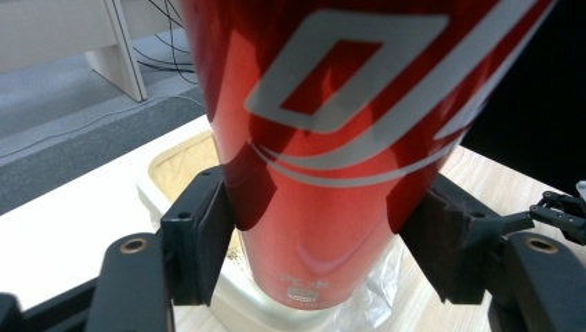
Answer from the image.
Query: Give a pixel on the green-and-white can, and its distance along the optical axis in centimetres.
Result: This image doesn't seem to have a green-and-white can in it.
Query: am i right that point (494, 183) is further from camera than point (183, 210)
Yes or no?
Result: Yes.
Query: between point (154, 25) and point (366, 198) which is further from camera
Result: Point (154, 25).
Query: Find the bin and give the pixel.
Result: (178, 166)
